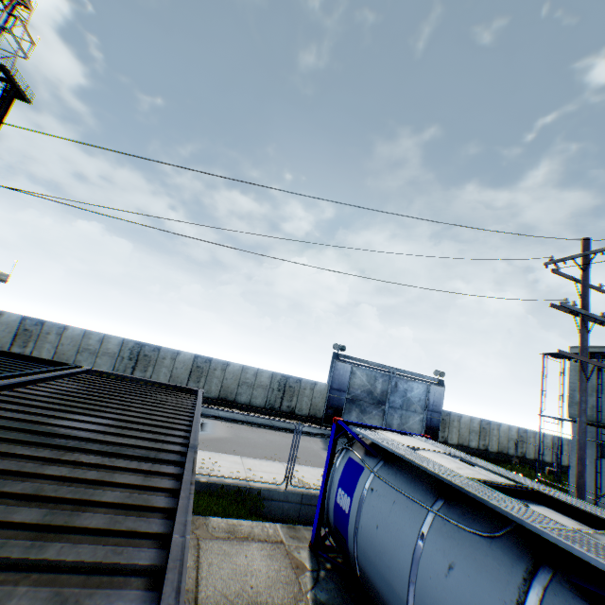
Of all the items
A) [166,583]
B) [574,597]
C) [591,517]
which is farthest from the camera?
[591,517]

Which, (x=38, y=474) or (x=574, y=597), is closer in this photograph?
(x=38, y=474)

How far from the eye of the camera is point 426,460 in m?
5.27

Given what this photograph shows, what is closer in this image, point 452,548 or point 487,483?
point 452,548

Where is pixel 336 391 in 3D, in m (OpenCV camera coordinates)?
(2.81, 7.48, 25.33)

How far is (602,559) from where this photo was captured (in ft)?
8.91

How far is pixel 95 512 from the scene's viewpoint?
1.85m

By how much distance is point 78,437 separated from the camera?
2932 mm

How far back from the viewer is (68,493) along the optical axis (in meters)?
1.95

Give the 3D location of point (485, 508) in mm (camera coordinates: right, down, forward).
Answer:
(2501, 2812, 4137)

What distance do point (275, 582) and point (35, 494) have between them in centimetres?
588

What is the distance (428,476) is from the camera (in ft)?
16.9

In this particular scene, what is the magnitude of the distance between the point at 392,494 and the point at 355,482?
1165 millimetres

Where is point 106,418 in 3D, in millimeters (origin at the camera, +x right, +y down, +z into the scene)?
(-2439, 1440, 3762)

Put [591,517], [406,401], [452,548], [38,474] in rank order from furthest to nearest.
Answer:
[406,401] → [591,517] → [452,548] → [38,474]

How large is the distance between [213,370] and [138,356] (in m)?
5.23

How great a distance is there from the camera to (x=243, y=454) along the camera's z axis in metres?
13.7

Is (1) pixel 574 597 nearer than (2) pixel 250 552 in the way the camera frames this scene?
Yes

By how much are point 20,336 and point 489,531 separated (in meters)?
26.0

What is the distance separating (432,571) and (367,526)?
1.65m

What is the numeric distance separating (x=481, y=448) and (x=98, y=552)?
3570 centimetres

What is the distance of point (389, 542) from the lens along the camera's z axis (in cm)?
489

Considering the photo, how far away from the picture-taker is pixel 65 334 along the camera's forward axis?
20359mm
